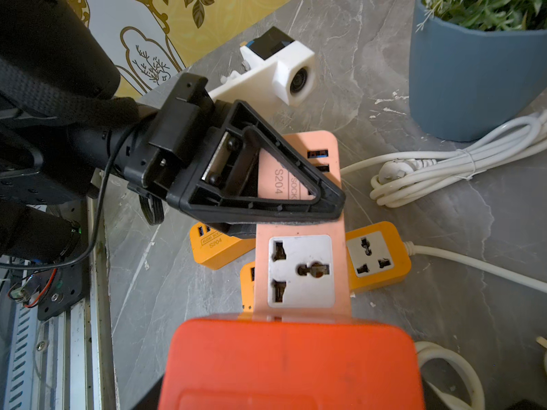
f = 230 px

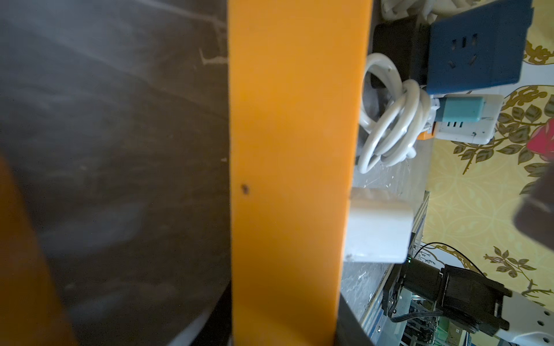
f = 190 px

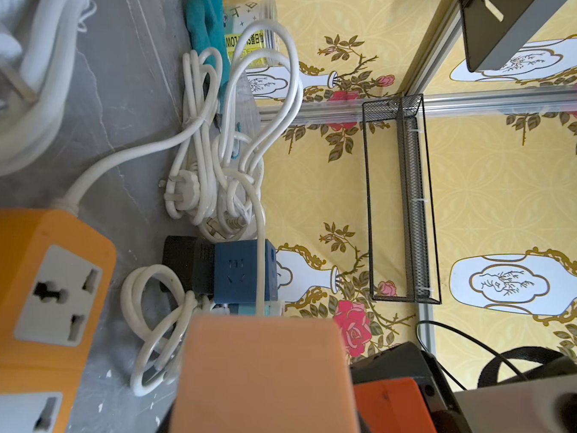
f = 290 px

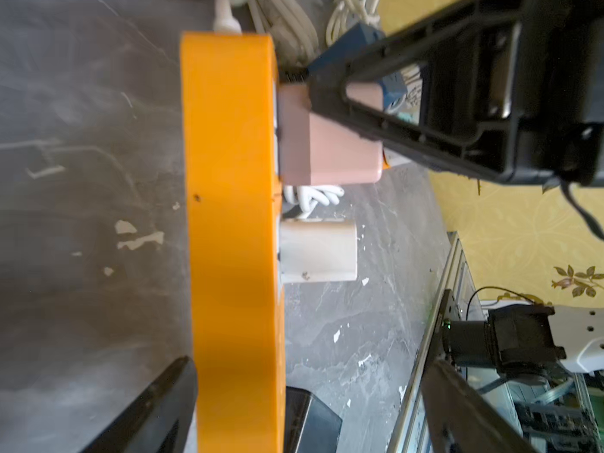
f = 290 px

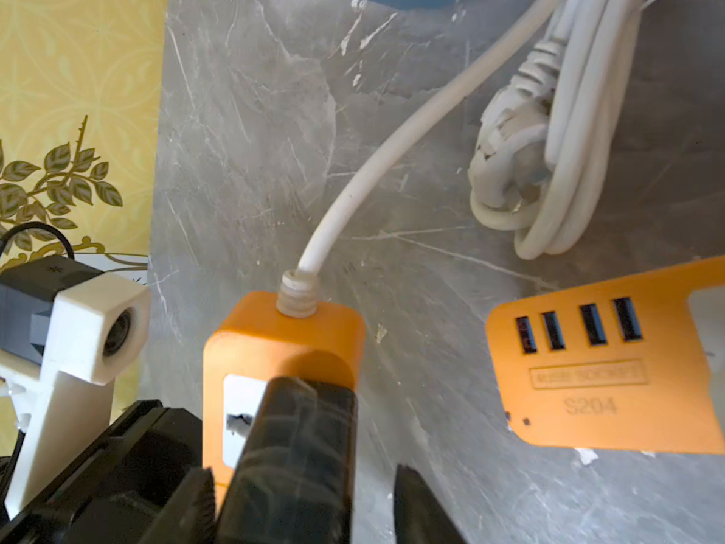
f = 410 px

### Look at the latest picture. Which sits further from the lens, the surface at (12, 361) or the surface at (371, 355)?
It would be the surface at (371, 355).

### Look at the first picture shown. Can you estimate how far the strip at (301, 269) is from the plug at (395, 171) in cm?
Around 19.1 cm, point to point.

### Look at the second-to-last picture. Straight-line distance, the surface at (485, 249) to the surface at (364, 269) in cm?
Just about 51.4 cm.

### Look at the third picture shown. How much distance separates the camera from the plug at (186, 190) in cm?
Close to 25.5 cm.

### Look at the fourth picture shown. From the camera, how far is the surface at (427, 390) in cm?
Roughly 9.2 cm.

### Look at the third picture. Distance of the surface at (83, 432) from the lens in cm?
The depth is 15.9 cm.

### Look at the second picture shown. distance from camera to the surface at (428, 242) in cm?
It's about 67.1 cm away.

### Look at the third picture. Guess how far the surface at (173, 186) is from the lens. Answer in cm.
Its depth is about 25.2 cm.

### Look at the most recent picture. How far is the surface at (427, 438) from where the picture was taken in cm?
It's 22.6 cm away.

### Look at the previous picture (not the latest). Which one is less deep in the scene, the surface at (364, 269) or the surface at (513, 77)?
The closer one is the surface at (513, 77).

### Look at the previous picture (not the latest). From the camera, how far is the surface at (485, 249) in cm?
Looks like 68.8 cm.

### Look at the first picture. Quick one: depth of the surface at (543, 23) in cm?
15.2 cm, roughly.

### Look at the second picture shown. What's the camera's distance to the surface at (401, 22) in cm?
Around 15.3 cm.

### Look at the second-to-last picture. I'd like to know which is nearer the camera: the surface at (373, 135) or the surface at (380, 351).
That would be the surface at (373, 135).

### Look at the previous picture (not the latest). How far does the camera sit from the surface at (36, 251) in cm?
Its depth is about 12.3 cm.

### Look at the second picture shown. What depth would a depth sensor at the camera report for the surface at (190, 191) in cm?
That's 7.6 cm.

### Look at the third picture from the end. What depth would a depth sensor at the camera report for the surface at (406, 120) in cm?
It's about 77.0 cm away.

